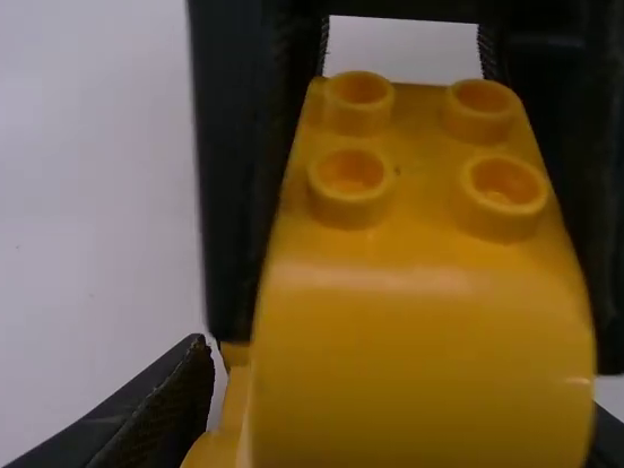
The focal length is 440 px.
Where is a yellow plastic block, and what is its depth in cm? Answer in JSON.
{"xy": [423, 331], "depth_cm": 4.1}
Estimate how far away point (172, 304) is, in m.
0.123
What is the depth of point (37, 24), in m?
0.246
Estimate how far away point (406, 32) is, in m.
0.227
